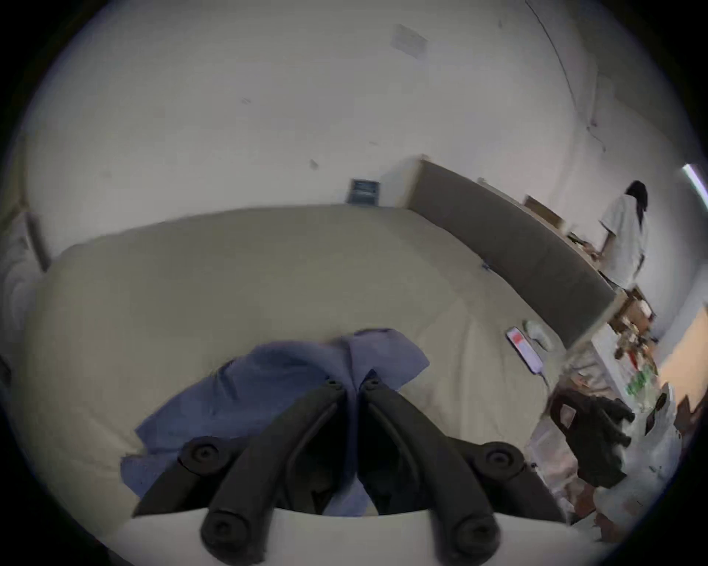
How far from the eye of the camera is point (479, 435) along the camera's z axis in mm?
293

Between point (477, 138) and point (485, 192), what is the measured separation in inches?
34.82

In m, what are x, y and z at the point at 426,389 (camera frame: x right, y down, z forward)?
(0.137, 0.204, 0.355)

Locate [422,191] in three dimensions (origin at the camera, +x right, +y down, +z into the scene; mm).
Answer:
(360, -494, 1016)

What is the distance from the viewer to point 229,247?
540mm

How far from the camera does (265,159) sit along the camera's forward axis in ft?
2.364

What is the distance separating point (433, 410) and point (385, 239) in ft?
1.954

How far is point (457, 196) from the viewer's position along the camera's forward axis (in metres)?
0.843

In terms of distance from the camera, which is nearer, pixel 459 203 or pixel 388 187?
pixel 459 203

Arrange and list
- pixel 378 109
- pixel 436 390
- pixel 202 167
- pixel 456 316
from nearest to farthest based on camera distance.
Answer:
pixel 436 390 < pixel 456 316 < pixel 202 167 < pixel 378 109

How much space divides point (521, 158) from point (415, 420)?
275.3 centimetres

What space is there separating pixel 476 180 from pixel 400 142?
0.955 meters

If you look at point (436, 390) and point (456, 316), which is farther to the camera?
point (456, 316)

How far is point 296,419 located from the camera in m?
0.065

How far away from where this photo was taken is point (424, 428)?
5.9 centimetres

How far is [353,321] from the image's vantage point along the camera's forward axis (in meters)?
0.442

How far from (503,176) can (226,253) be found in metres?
2.417

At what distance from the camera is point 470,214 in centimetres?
80.3

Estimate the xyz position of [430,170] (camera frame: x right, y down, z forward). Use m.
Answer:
(0.397, -0.596, 0.949)

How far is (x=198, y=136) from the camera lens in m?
0.509

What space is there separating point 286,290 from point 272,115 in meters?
0.711

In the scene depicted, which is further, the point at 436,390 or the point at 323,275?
the point at 323,275

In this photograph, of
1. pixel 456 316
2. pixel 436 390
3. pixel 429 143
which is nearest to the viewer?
pixel 436 390
